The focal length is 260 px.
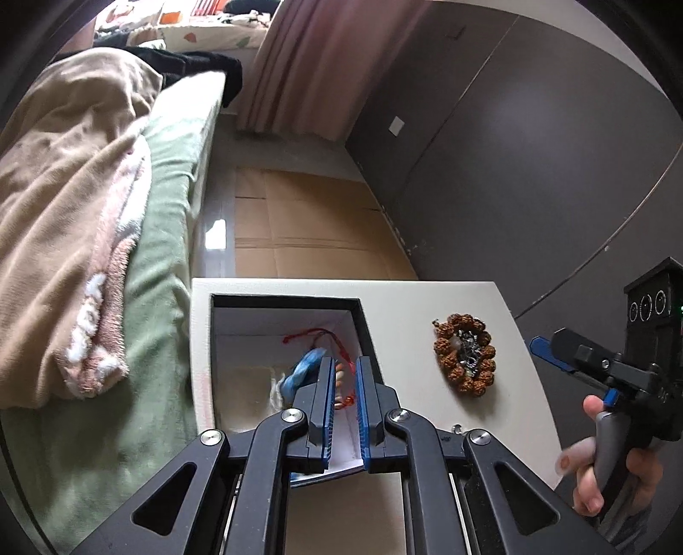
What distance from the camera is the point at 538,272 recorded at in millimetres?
599

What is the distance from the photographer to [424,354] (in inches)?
10.44

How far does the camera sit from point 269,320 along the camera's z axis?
181mm

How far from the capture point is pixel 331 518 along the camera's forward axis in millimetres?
144

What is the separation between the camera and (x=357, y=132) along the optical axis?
137.7 centimetres

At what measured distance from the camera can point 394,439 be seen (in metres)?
0.073

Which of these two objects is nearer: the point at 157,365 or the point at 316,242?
the point at 157,365

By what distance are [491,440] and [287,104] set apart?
5.047 feet

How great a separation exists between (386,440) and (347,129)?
1693 mm

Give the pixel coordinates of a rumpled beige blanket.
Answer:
(64, 205)

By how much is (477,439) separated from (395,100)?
57.65 inches

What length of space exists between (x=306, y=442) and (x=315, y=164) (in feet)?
4.645

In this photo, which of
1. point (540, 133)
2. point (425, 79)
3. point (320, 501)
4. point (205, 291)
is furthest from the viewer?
point (425, 79)

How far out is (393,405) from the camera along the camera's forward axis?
90 mm

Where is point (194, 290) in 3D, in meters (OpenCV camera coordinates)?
(-0.130, -0.005, 0.202)

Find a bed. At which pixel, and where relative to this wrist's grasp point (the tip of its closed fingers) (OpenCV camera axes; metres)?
(171,179), offset (-0.234, -0.194, 0.145)

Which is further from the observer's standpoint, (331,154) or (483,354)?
(331,154)

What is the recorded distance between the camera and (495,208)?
2.326ft

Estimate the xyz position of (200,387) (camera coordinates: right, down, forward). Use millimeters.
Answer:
(-77, 49, 121)
